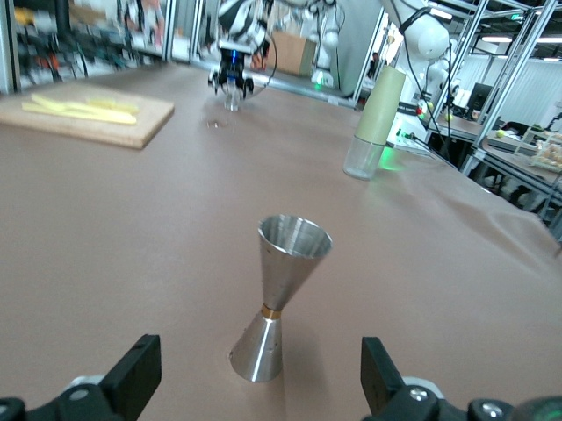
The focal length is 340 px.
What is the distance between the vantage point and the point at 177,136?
69.8cm

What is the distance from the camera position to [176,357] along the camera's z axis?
244 mm

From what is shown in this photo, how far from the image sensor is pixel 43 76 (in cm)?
86.4

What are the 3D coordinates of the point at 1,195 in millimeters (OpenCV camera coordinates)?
(-306, -21, 365)

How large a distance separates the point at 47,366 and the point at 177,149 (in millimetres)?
470

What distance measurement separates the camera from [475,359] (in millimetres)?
322

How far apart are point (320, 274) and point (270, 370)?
0.506ft

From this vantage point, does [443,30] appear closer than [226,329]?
No

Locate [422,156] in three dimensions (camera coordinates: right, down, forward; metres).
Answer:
(0.482, -0.201, 1.180)

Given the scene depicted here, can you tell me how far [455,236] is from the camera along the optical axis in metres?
0.592

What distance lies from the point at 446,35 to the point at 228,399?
1.155m

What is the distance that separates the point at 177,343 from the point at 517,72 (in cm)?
219.6

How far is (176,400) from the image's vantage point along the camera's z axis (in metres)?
0.216

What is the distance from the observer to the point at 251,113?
109.1cm

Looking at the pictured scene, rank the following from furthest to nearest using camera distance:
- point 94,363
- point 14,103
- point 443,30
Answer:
point 443,30 → point 14,103 → point 94,363

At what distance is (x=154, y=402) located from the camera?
21.2 cm

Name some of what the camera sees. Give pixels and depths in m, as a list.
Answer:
- steel double-cone jigger [281,307]: 0.235 m

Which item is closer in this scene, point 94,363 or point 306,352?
point 94,363
